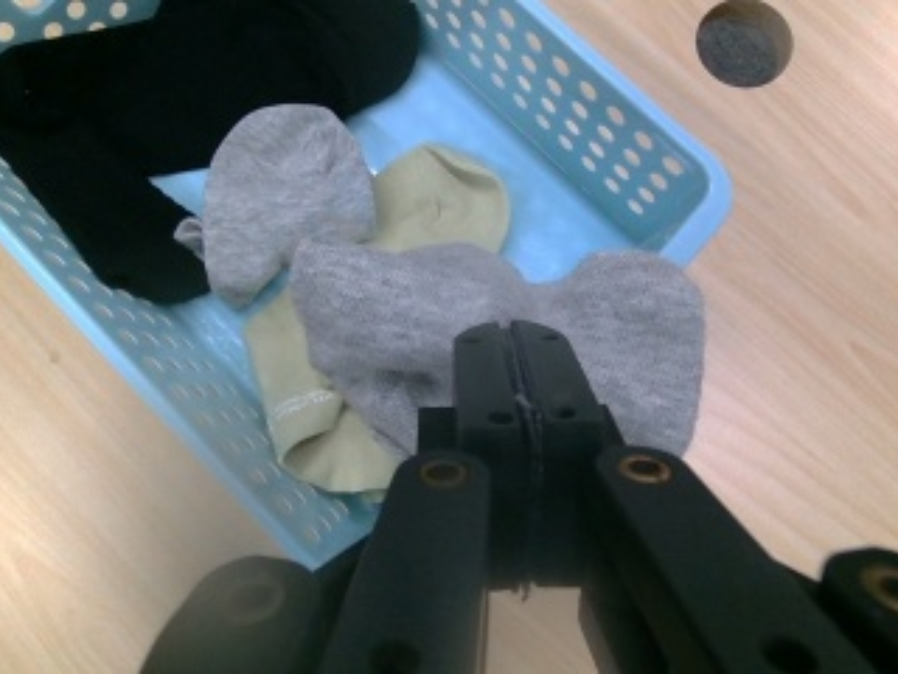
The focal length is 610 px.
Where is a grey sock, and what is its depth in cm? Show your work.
Position in the image: (287, 189)
Opposite edges: (185, 243), (357, 148)
Span in the image = sqrt((357 - 185)**2 + (243 - 148)**2) = 196 px
Physical span ~ 9.2 cm
Distance from the camera = focal length * physical span / span in the image = 610 * 9.2 / 196 = 28.6 cm
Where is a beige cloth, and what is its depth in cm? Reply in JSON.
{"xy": [441, 200], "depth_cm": 30.2}
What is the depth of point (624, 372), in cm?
14.7
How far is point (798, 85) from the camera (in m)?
0.312
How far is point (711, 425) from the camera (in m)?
0.297
